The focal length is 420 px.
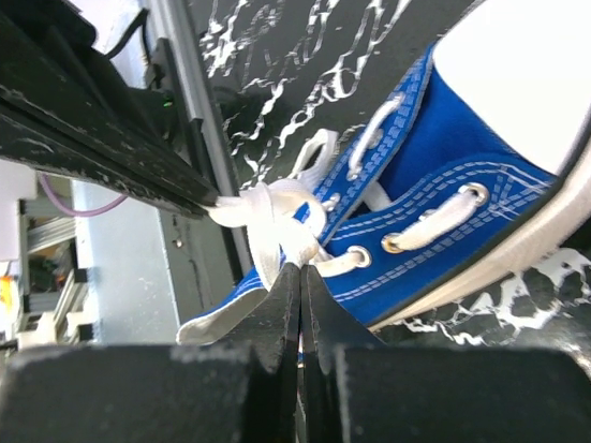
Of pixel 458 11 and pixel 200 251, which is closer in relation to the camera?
pixel 458 11

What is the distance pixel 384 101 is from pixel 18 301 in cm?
232.9

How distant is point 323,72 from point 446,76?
13.2cm

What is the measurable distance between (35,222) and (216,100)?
2.265 meters

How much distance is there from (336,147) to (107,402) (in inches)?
8.95

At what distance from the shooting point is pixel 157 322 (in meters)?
0.494

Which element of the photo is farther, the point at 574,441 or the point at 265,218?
the point at 265,218

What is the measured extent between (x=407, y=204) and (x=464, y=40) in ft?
0.202

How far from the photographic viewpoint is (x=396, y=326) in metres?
0.222

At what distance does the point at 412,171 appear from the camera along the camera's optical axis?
16.4cm

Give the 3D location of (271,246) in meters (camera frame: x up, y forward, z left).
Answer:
(-0.009, 0.149, 0.008)

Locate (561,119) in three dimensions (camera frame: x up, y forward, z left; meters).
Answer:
(0.031, 0.125, -0.081)

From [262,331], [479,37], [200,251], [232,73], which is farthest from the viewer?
[200,251]

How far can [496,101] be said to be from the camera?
5.35 inches

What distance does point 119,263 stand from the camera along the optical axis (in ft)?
2.041

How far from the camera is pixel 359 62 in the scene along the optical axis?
0.795 ft

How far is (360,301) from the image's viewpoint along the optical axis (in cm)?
18.2

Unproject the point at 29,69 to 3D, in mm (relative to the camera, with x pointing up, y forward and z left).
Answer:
(40, 110, 70)

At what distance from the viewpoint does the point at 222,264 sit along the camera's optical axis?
0.372 metres

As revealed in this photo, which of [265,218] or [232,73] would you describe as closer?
[265,218]

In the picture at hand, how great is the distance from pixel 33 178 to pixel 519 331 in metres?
2.473

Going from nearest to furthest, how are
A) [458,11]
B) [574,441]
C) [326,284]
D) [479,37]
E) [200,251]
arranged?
[574,441]
[326,284]
[479,37]
[458,11]
[200,251]

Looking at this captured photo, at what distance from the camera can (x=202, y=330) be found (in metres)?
0.245
